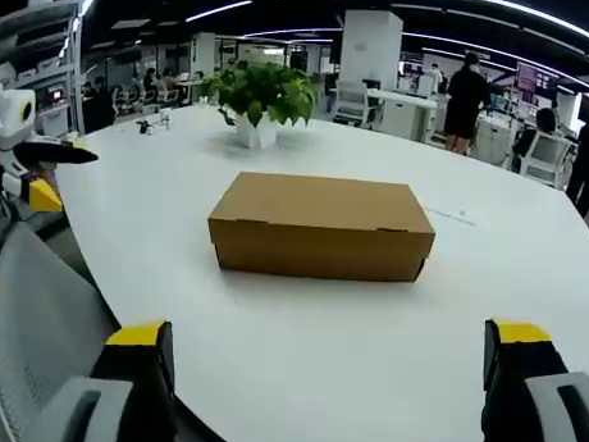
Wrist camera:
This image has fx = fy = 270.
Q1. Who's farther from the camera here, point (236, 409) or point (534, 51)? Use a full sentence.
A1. Measured from the camera, the farther of point (236, 409) and point (534, 51) is point (534, 51).

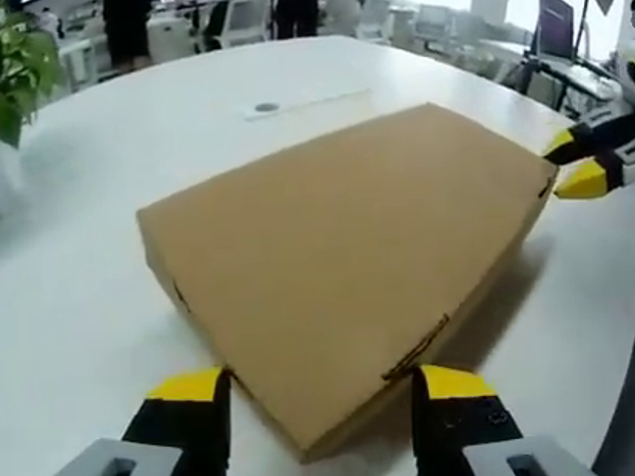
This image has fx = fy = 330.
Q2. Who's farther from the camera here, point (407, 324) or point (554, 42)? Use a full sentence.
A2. Measured from the camera, the farther of point (407, 324) and point (554, 42) is point (554, 42).

